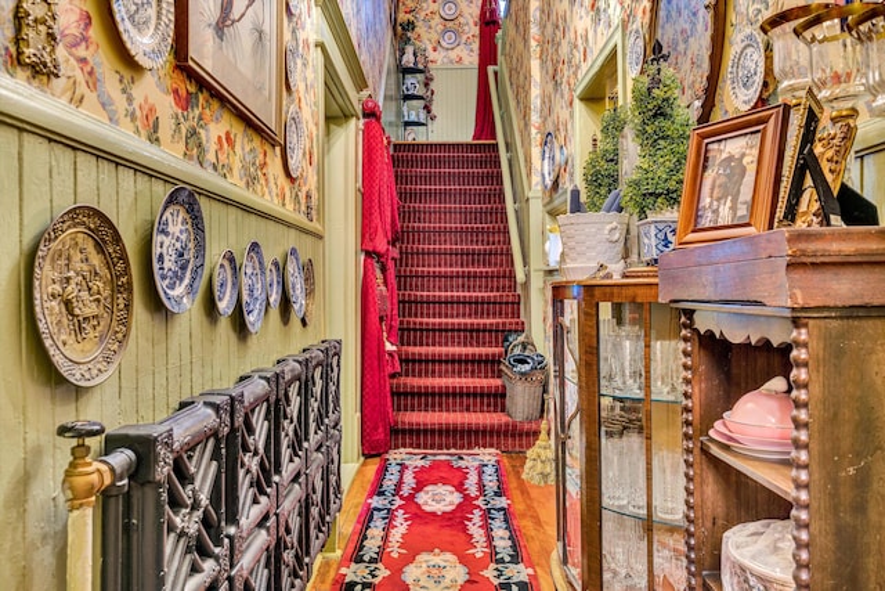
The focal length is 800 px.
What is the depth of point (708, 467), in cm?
163.9
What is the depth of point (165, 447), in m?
1.514
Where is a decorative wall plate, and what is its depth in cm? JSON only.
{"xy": [83, 295], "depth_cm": 142.2}
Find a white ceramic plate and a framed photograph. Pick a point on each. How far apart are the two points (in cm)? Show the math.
White ceramic plate: pixel (179, 249), depth: about 179.2 cm
Framed photograph: pixel (733, 176), depth: about 158.9 cm
Gap in the image plane: about 117.1 cm
Depth gap = 179.2 - 158.9 = 20.3 cm
Distance = sqrt(gap in the image plane^2 + depth gap^2) = sqrt(117.1^2 + 20.3^2) = 118.8 cm
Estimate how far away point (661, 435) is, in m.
2.201
